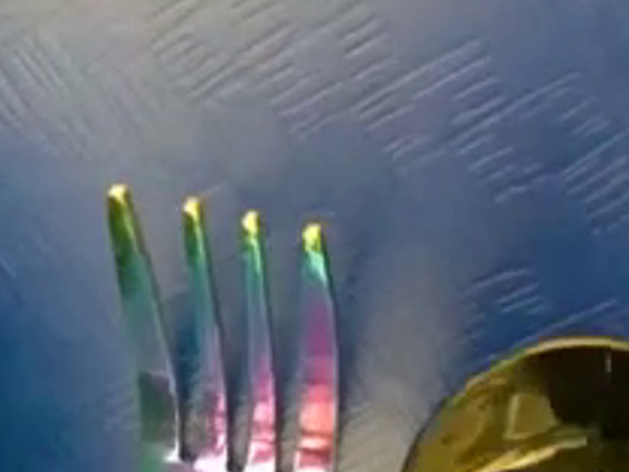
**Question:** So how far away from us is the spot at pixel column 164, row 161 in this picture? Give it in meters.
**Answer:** About 0.113 meters.

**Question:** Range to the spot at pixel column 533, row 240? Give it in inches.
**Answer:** About 4.2 inches.

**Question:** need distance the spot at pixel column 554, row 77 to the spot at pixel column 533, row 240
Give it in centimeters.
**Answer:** About 1.8 centimeters.

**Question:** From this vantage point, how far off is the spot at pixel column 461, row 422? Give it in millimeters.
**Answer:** About 114 millimeters.

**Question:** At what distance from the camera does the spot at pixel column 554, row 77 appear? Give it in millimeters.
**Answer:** About 101 millimeters.

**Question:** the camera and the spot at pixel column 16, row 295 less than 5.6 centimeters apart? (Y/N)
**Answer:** N.

